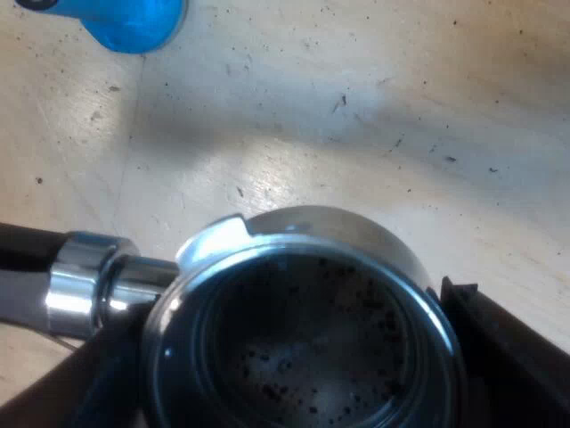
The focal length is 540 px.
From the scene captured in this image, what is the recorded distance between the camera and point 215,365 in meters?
0.119

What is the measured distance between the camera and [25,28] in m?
0.264

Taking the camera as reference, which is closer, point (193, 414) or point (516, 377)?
point (516, 377)

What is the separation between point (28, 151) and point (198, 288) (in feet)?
0.724

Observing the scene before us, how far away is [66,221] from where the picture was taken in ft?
0.940

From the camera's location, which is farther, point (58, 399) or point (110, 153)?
point (110, 153)

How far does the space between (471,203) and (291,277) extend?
0.470 feet

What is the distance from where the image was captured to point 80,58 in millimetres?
261

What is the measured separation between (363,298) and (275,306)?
1.9cm

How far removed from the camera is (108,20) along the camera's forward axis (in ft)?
0.724

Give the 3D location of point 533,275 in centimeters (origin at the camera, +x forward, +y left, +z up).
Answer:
(23.7, -10.4, -2.2)

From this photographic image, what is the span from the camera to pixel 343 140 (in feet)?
0.792

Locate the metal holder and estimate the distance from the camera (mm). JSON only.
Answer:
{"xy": [308, 234], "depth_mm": 98}

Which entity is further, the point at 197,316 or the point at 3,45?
the point at 3,45

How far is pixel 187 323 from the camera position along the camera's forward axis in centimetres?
10.7

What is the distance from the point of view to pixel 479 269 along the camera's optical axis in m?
0.242

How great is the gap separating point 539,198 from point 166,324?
0.183 metres

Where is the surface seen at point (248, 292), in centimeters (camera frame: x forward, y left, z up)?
(11.7, 0.9, -1.5)
